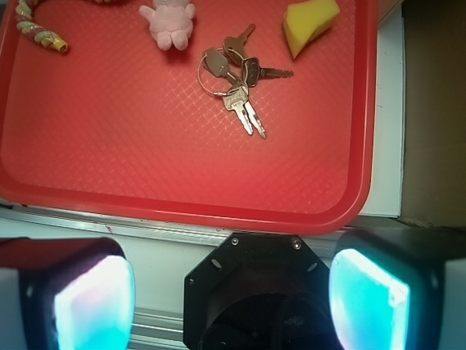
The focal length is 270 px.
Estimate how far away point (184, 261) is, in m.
0.275
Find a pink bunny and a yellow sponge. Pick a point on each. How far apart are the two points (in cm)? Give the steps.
Pink bunny: pixel (170, 15), depth ≈ 26.0 cm
Yellow sponge: pixel (309, 22), depth ≈ 25.6 cm
Offset in the image plane ≈ 13.6 cm
Depth offset = 26.0 - 25.6 = 0.4 cm
Total distance = √(offset in the image plane² + depth offset²) = √(13.6² + 0.4²) = 13.6 cm
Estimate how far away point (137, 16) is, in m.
0.290
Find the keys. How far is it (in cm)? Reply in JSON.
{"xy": [237, 79], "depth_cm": 28.0}
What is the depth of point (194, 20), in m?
0.288
